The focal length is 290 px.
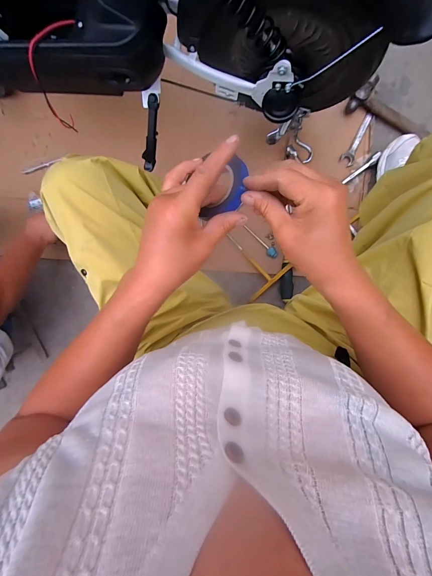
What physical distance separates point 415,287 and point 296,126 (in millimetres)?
494

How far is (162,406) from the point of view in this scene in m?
0.207

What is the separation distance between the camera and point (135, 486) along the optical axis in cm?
15.8

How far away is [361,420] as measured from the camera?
0.688 ft

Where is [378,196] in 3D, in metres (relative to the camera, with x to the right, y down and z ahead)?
(0.278, -0.156, 0.497)

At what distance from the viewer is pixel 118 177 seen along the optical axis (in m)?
0.432

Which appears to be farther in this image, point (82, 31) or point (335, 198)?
point (82, 31)

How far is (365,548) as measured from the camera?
5.50 inches

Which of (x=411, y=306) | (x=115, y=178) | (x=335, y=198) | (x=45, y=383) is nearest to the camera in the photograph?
(x=335, y=198)

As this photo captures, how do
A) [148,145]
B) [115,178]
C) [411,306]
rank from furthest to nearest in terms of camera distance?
[148,145] > [115,178] > [411,306]

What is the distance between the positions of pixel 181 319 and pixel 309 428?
28.8 cm

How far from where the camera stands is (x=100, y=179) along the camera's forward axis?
41.1cm

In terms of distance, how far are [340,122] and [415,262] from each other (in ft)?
2.049

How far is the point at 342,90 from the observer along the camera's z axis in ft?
2.016

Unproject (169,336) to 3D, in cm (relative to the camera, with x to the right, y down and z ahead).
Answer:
(-7.5, 7.7, 46.0)

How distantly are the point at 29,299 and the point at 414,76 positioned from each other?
1322 millimetres

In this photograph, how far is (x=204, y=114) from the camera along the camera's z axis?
89.0 cm

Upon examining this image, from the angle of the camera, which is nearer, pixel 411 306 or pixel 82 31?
pixel 411 306

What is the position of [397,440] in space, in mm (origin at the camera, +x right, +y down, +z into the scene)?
(128, 108, 205)

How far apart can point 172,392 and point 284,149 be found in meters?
0.772

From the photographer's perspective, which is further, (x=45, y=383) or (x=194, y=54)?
(x=194, y=54)

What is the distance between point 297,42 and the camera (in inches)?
20.44

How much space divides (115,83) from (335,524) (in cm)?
76.3
